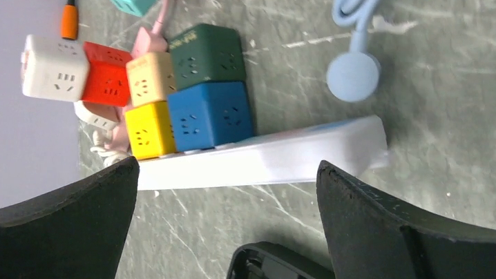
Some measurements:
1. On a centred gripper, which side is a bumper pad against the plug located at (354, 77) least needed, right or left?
left
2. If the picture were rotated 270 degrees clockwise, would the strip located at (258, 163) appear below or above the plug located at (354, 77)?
below
